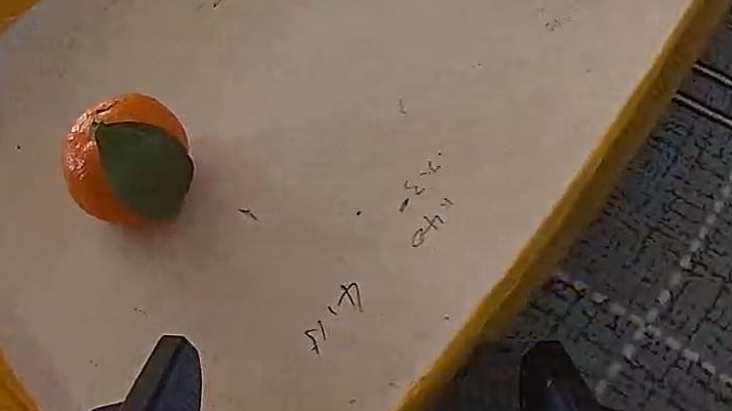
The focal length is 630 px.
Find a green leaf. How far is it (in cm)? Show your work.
Position in the image: (146, 164)
Edge pixels: (144, 122), (144, 217)
Apparent span = 217 − 122 = 95 px
Physical span ≈ 2.5 cm
Depth = focal length × physical span / apparent span = 630 × 2.5 / 95 = 16.6 cm
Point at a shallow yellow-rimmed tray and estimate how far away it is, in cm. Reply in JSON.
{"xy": [413, 34], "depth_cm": 19.8}
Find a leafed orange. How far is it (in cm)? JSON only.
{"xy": [83, 168], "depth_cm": 15.4}
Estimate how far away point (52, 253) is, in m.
0.18
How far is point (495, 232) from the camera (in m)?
0.15
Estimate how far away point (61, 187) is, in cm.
18.9
